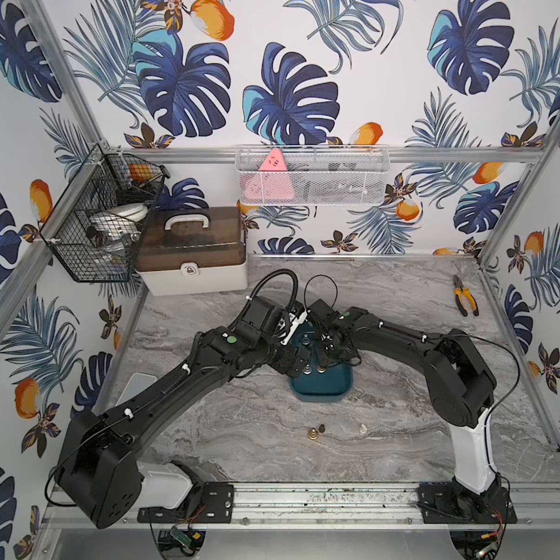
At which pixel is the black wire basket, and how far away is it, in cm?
(94, 229), 85.3 cm
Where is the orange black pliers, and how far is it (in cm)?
(461, 292), 113.5 cm
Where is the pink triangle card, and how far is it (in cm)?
(273, 175), 94.2 cm
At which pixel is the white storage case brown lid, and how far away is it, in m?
(188, 250), 1.041 m
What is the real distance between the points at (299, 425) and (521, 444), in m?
0.541
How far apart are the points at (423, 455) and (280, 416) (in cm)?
35.7
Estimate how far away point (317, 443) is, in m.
0.847
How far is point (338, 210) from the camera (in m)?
1.134
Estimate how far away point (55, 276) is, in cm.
79.2
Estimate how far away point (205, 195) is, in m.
1.088
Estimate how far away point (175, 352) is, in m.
1.003
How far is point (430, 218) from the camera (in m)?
1.148
